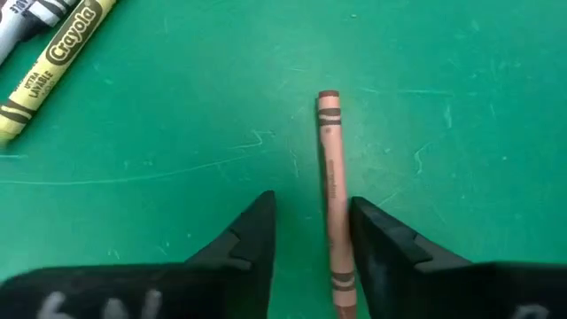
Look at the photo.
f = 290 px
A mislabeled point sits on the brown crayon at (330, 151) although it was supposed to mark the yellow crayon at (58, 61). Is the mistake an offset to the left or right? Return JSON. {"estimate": "right"}
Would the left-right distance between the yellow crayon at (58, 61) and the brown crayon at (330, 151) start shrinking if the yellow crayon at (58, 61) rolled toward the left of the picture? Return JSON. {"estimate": "no"}
